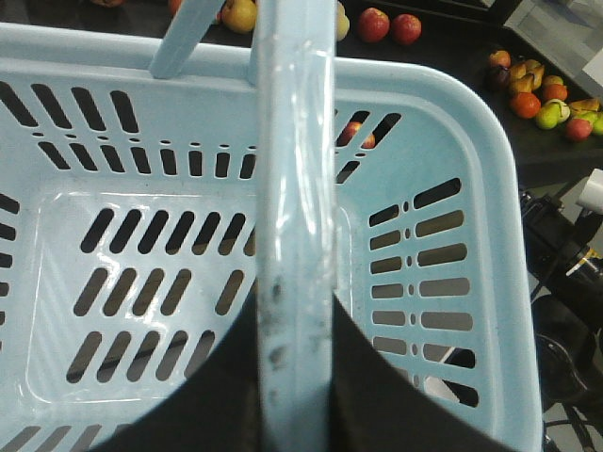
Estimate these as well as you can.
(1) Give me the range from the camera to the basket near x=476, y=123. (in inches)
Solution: about 8.5 inches
